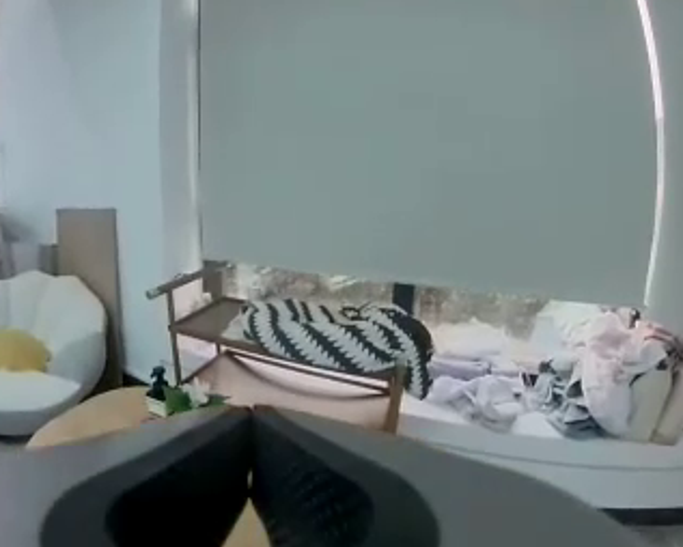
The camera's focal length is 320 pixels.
The scene depth at the point at <138, 192> is 119 cm.
The range from the camera to the point at <222, 302> is 110 cm.
Seen from the camera, the point at <126, 130> lies further off than the point at <307, 324> by about 36 cm.
Seen from the camera, the point at <266, 20> lies at a depth of 106 cm.
